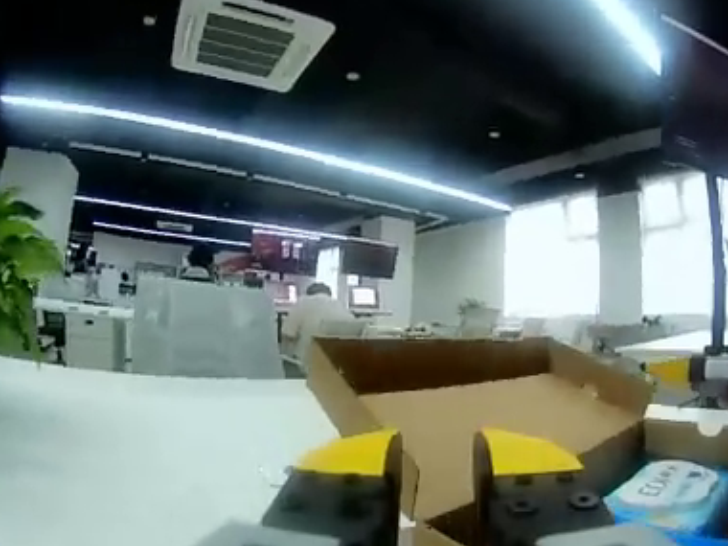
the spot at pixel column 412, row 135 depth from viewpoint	3.85 meters.
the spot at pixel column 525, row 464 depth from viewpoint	0.09 meters.
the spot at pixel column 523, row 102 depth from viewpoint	3.08 meters.
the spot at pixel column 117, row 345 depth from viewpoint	2.56 meters.
